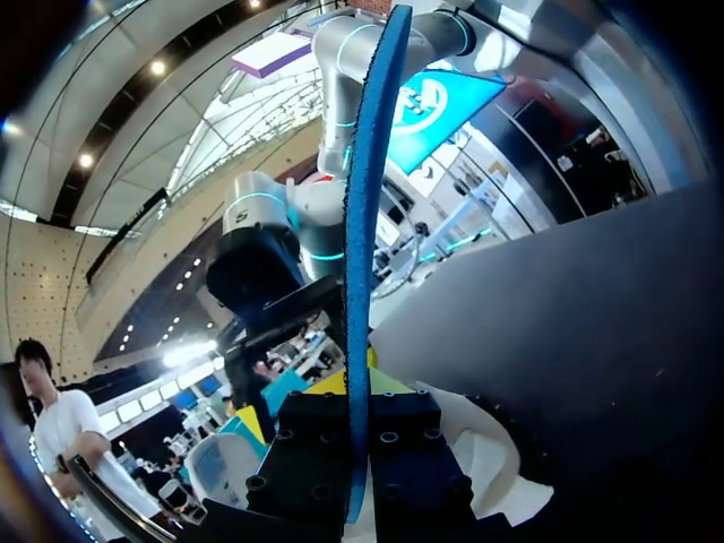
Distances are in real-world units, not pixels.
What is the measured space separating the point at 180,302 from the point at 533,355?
8013 mm

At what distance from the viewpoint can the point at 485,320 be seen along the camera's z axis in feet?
1.06

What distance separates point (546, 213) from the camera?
1.39 m

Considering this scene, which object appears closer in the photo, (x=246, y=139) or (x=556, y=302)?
(x=556, y=302)

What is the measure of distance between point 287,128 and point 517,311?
6843mm

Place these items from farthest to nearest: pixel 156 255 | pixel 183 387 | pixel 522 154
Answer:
pixel 156 255 > pixel 183 387 > pixel 522 154

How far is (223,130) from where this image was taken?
4.71m

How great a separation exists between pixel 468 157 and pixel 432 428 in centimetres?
187.8

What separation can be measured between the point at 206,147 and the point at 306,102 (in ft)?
9.67

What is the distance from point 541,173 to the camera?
125.6 centimetres

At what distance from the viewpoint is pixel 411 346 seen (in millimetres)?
489

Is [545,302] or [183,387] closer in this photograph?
[545,302]

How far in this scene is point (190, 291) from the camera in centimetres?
596.3

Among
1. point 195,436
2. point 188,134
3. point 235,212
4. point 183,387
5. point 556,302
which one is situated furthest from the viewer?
point 183,387

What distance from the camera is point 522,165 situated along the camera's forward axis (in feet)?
4.33

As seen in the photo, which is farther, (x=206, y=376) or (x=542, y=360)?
(x=206, y=376)

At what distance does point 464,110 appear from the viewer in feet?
3.50

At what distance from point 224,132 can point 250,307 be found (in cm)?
696.1

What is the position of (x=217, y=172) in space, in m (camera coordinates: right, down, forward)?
(-4.004, -2.949, 5.419)

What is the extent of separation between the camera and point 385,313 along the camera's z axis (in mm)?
1559

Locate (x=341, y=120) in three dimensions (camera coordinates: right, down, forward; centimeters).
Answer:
(-4.1, -34.0, 43.9)

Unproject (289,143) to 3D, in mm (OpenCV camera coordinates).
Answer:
(-1938, -3666, 5614)

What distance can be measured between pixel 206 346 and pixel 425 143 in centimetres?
764.2
